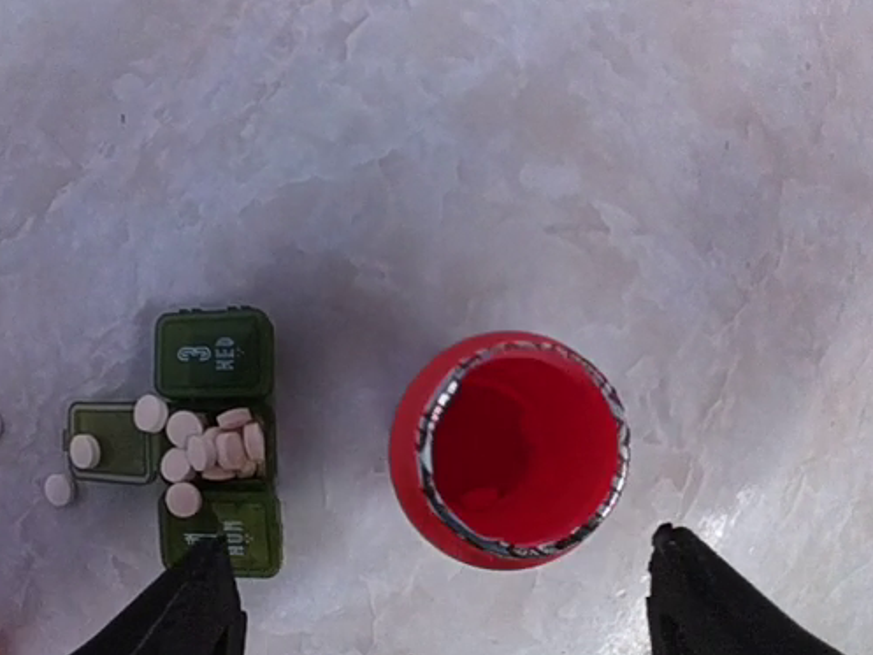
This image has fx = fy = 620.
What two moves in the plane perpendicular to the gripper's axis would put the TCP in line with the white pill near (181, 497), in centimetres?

Left: 8.0 cm / down: 5.6 cm

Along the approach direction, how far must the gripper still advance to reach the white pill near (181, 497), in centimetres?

6.2 cm

